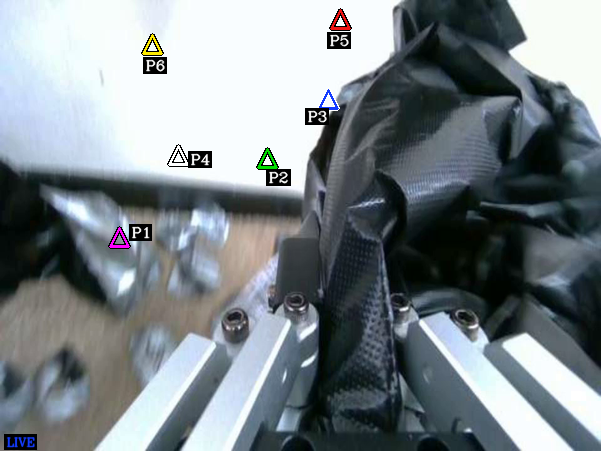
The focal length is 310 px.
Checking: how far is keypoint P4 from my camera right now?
About 17.0 inches.
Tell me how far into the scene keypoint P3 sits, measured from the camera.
About 17.2 inches.
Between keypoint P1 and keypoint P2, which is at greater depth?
Keypoint P2.
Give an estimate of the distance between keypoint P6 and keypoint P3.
About 9.0 inches.
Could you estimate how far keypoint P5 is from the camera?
About 14.6 inches.
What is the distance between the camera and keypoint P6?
About 13.3 inches.
